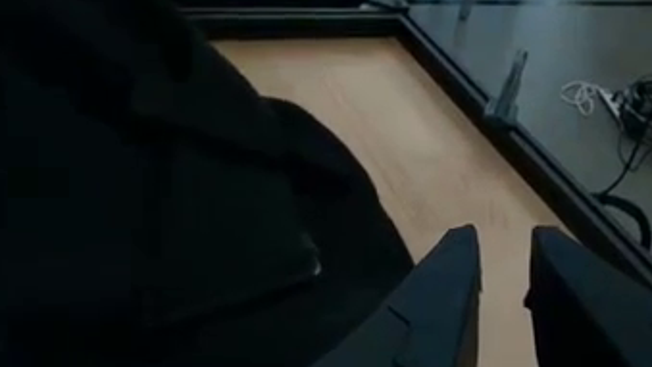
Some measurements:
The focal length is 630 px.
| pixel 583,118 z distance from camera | 2420 mm |
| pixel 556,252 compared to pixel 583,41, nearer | pixel 556,252 |
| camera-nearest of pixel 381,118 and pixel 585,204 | pixel 585,204 |
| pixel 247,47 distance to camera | 539 mm |
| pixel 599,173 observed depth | 2124 mm |
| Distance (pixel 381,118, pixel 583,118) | 2199 mm |
